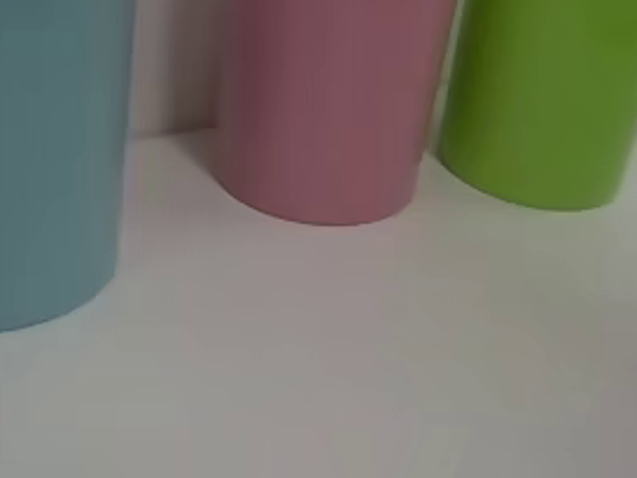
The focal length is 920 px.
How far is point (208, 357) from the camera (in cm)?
48.1
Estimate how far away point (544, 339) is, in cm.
53.7
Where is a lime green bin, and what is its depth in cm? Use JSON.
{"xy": [565, 26], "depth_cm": 62.7}
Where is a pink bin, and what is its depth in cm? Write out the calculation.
Location: (344, 1)
Opposite edges: (229, 28), (443, 49)
Size in the image = √((443 - 229)² + (49 - 28)²) = 215 px
Real size ≈ 14.2 cm
Distance = focal length · real size / size in the image = 920 · 14.2 / 215 = 60.8 cm
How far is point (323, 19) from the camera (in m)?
0.560
